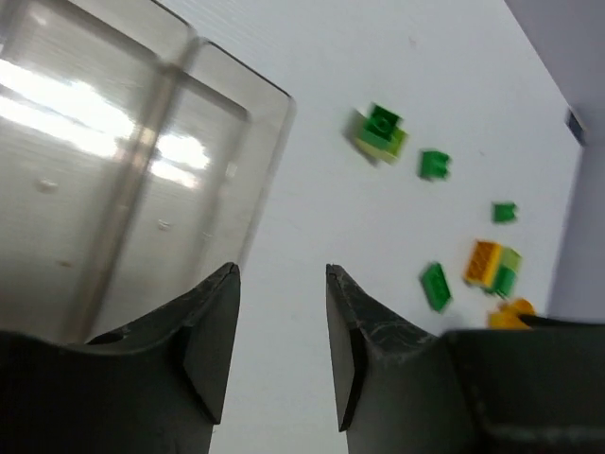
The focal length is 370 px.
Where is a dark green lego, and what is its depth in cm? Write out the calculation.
Location: (503, 210)
Edges: (492, 212), (515, 212)
Span in pixels = 515 − 492 = 23 px
Actual span ≈ 3.5 cm
Depth = focal length × actual span / span in pixels = 370 × 3.5 / 23 = 56.3 cm
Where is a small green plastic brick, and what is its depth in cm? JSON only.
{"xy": [433, 281], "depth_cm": 48.2}
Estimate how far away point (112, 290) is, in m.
0.258
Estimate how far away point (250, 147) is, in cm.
31.2
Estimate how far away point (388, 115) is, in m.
0.363
